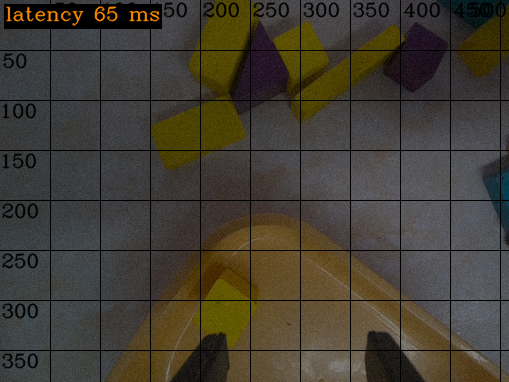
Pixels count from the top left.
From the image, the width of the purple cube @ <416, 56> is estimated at 1.2 inches.
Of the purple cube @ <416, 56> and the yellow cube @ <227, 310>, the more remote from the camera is the purple cube.
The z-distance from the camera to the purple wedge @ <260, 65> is 8.0 inches.
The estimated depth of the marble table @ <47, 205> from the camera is 8.3 inches.
